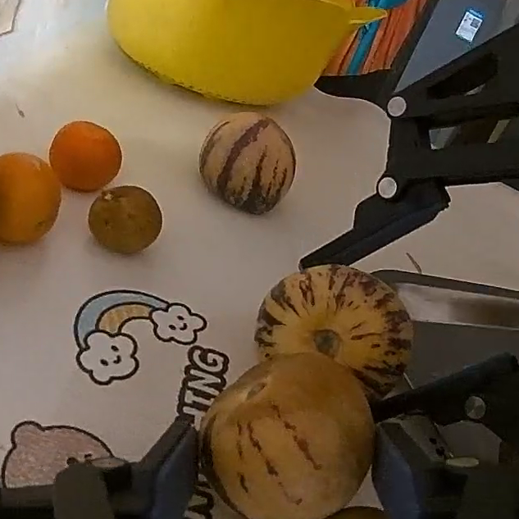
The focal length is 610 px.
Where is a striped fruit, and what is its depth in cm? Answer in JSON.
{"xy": [248, 158], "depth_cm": 28.7}
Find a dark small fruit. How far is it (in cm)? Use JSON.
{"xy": [125, 218], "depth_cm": 22.5}
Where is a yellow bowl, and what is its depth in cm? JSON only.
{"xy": [221, 36], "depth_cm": 35.4}
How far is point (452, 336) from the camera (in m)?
0.288
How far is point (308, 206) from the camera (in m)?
0.340
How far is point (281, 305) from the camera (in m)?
0.194
